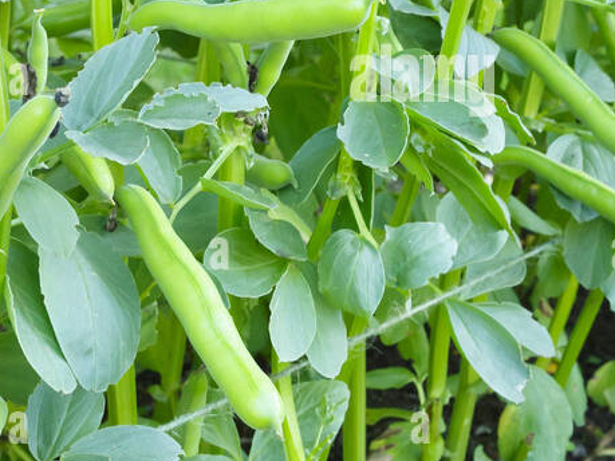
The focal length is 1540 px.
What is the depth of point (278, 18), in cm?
82.0
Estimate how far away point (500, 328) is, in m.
1.014
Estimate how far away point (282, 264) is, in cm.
93.6
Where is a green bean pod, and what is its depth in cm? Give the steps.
Pixel: (260, 16)
Edge pixels: (130, 20), (371, 7)
Size in pixels = √((371 - 130)² + (20 - 7)²) = 241 px
Real size ≈ 13.0 cm
Depth = focal length × real size / size in pixels = 1540 × 13.0 / 241 = 83.1 cm
